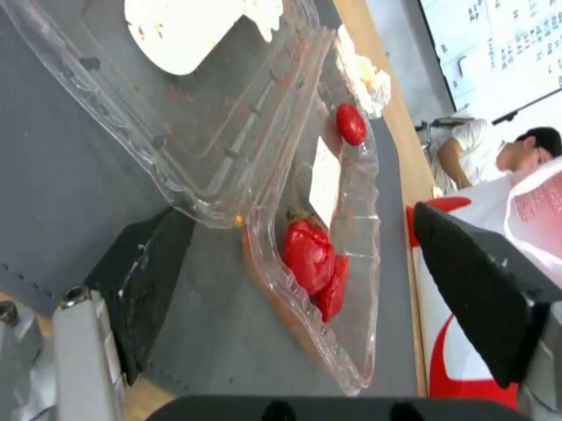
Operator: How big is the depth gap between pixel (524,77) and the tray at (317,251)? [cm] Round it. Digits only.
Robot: 240
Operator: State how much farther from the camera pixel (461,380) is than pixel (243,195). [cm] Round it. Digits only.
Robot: 13
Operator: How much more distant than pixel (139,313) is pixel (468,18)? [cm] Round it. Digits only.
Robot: 229
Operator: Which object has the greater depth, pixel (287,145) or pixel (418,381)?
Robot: pixel (418,381)
